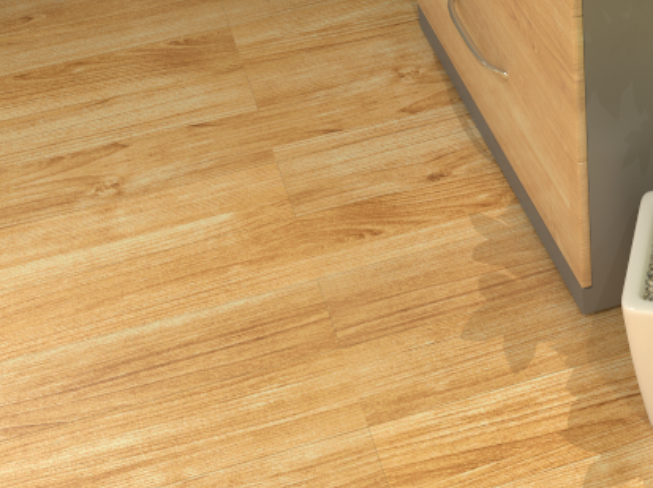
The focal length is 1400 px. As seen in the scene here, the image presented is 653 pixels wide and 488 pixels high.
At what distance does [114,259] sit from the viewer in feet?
9.49

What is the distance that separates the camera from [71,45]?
3.57 meters

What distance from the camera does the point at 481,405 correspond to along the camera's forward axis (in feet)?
8.00

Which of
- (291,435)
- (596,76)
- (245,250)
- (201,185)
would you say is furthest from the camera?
(201,185)

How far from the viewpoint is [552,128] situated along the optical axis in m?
2.44

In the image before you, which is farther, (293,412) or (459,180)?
(459,180)

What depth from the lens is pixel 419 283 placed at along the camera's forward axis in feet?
8.87

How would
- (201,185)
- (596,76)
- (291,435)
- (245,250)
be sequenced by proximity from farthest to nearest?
(201,185), (245,250), (291,435), (596,76)

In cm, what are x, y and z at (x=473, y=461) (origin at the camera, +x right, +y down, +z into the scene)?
(25, 36, 234)

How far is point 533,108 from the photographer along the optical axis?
2.53 meters

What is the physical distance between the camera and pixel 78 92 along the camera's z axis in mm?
3399

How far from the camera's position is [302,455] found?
2415 mm

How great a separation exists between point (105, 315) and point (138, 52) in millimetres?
954

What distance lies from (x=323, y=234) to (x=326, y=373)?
394 mm

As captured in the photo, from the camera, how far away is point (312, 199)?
9.69ft

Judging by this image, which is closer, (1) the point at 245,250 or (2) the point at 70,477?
(2) the point at 70,477

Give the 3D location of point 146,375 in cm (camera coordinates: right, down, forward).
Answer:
(-32, 24, 262)

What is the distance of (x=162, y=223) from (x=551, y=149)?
89 centimetres

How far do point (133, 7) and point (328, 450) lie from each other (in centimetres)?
167

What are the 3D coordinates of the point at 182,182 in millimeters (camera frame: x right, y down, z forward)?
(-305, -134, 3064)

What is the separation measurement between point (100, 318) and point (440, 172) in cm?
75

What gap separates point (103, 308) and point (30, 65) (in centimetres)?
97

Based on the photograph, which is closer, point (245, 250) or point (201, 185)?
point (245, 250)
